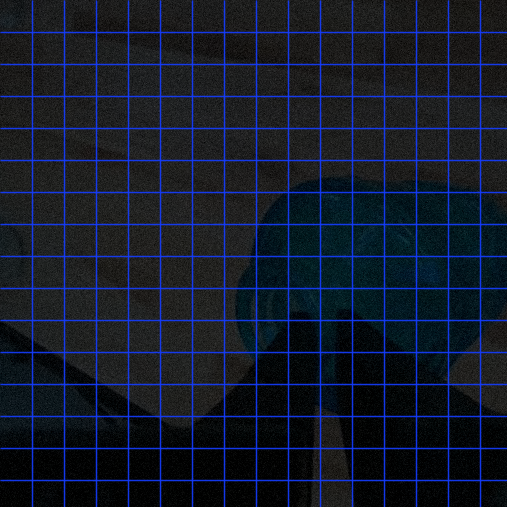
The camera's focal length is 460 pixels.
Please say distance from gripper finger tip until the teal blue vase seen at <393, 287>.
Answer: 2.9 cm.
